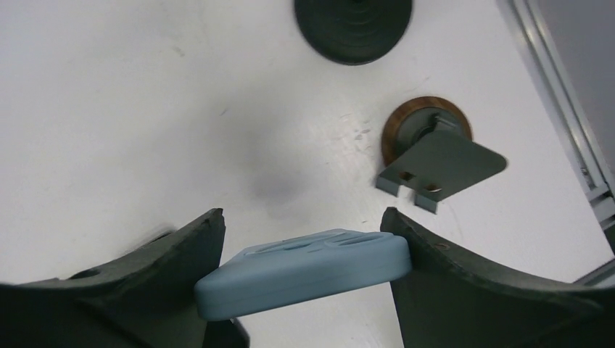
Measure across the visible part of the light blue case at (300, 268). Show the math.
True size ≈ 6.6 cm
Opposite edges: (195, 293), (406, 244)
Apparent size = sqrt((406 - 195)^2 + (293 - 244)^2) = 217 px
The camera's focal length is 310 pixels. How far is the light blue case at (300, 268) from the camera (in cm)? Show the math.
Distance = focal length * true size / apparent size = 310 * 6.6 / 217 = 9.4 cm
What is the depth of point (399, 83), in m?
0.31
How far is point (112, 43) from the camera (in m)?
0.29
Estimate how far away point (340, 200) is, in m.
0.32
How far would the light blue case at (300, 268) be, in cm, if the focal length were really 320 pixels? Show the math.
Distance = focal length * true size / apparent size = 320 * 6.6 / 217 = 9.7 cm
